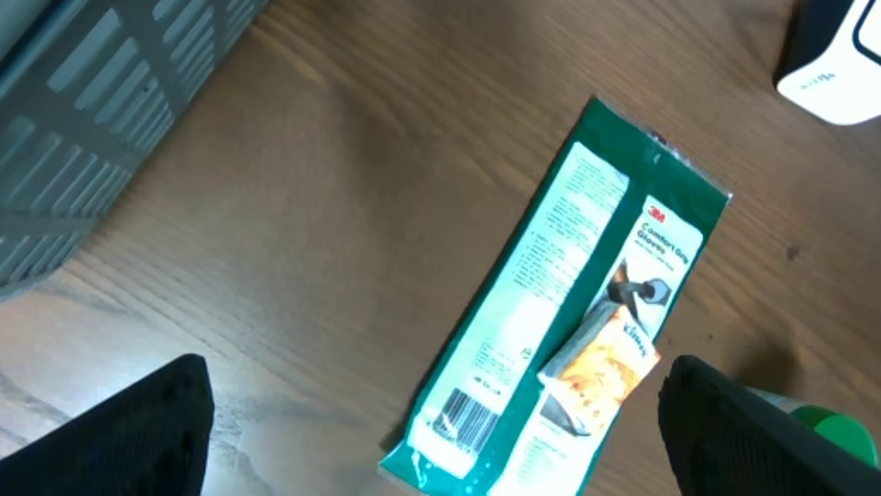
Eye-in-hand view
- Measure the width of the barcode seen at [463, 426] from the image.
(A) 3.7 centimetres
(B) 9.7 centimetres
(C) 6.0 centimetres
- A
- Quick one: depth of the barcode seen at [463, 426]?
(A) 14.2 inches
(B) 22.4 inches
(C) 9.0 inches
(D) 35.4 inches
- A
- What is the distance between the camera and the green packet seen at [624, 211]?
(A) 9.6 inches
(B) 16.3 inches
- B
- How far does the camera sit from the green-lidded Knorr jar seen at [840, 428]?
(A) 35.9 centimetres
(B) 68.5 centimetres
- A
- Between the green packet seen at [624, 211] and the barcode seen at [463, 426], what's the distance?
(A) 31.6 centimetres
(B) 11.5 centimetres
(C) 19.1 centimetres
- C
